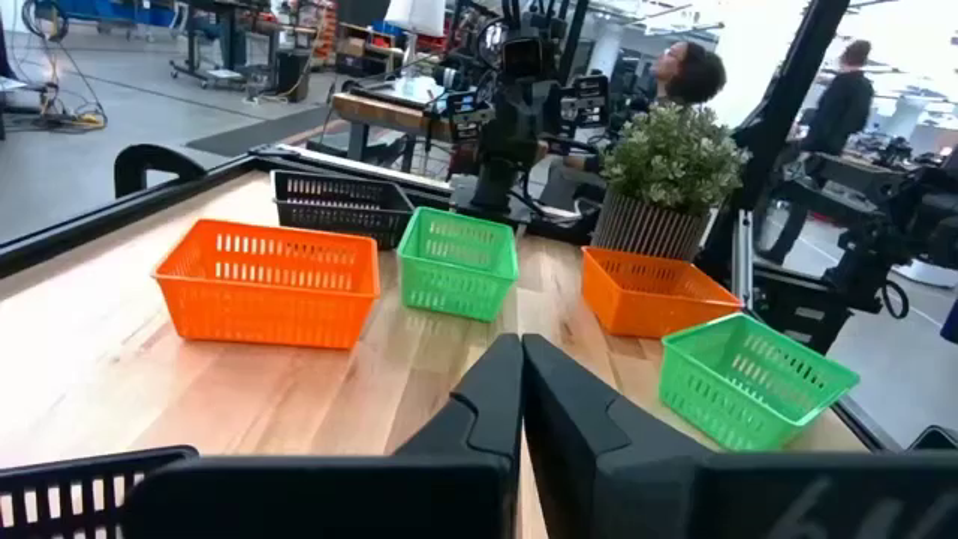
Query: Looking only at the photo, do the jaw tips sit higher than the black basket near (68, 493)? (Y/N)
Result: Y.
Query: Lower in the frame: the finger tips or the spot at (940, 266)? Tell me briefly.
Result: In the frame, the finger tips appear lower than the spot at (940, 266).
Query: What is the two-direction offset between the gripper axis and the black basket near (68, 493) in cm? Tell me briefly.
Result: About 18.6 cm left and 10.1 cm down.
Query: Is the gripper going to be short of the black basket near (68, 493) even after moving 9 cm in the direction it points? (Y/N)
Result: N
